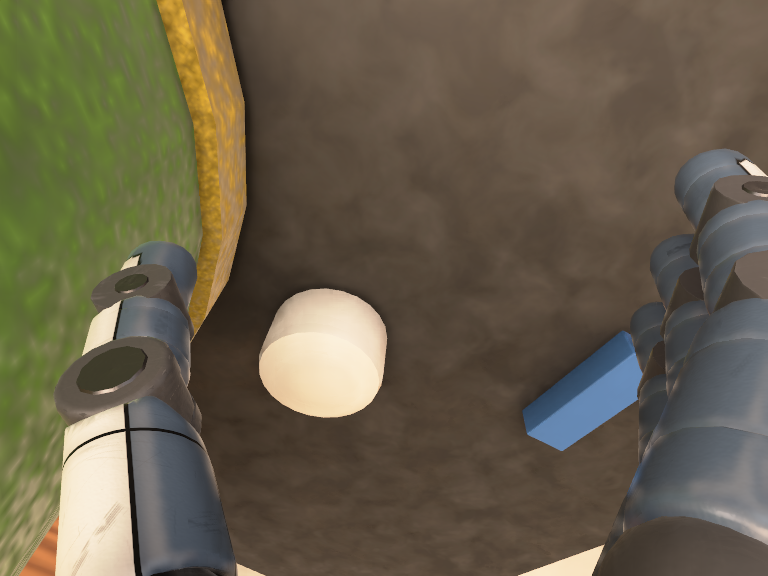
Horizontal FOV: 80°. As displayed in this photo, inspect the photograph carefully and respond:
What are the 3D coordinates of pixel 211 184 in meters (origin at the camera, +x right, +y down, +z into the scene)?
(-0.105, -0.063, 0.280)

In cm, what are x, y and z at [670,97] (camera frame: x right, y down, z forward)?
(17.9, -11.9, 28.8)

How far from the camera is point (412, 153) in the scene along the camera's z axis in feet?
1.054

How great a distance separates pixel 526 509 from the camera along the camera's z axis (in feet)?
1.861

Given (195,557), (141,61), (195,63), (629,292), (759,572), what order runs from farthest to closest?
(629,292), (195,63), (141,61), (195,557), (759,572)

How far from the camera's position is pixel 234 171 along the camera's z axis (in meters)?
0.304

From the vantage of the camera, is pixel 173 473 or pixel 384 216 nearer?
pixel 173 473

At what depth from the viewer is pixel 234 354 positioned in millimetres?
450

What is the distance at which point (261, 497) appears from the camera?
59.9cm

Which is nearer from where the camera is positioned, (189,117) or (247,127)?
(189,117)

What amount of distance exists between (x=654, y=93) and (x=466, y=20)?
0.415 feet

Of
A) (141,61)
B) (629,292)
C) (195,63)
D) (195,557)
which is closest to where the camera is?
(195,557)

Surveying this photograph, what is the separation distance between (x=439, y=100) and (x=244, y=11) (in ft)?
0.428

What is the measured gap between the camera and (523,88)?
292 millimetres

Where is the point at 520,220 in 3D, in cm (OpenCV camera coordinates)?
(10.2, -5.0, 34.4)

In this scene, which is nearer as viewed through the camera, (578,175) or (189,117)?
(189,117)

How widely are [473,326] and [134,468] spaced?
355mm

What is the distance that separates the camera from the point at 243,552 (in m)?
0.693

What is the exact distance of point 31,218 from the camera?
0.153 m

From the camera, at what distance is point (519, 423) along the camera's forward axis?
0.476m

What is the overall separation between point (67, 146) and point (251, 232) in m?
0.200

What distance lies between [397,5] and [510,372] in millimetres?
316

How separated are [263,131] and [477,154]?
0.490 ft
